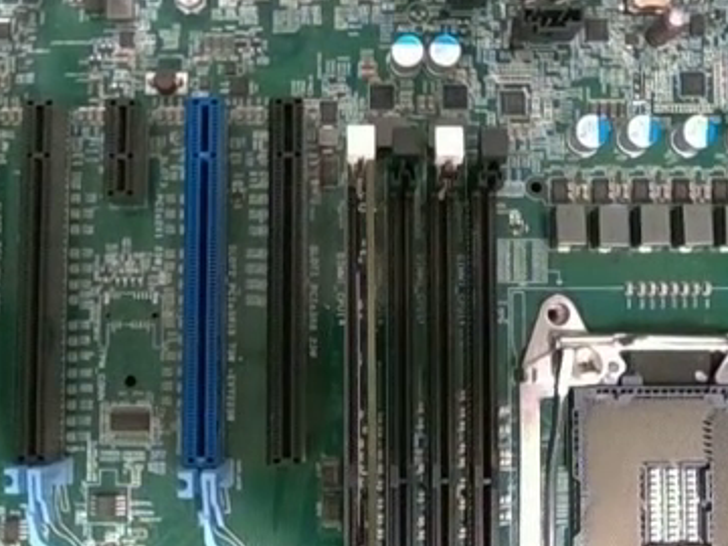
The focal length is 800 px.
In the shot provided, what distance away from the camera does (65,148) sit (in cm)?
19.8

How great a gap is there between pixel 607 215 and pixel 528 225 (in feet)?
0.062

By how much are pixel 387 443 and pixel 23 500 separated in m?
0.093

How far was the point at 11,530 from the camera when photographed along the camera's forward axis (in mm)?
191

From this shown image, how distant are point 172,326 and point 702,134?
140 millimetres

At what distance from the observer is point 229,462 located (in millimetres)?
196

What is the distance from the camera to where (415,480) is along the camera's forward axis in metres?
0.195

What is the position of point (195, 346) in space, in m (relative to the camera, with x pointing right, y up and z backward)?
(-0.041, -0.018, -0.190)

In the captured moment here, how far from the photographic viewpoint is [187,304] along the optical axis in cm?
19.2

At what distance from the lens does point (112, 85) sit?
0.670ft

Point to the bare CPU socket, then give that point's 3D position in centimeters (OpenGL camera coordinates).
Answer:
(672,494), at (7.6, -5.5, -19.9)

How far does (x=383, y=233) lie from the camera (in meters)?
0.200

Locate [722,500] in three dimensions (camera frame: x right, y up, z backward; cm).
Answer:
(8.8, -5.6, -19.9)

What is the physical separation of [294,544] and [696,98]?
6.02 inches

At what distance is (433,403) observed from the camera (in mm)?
196
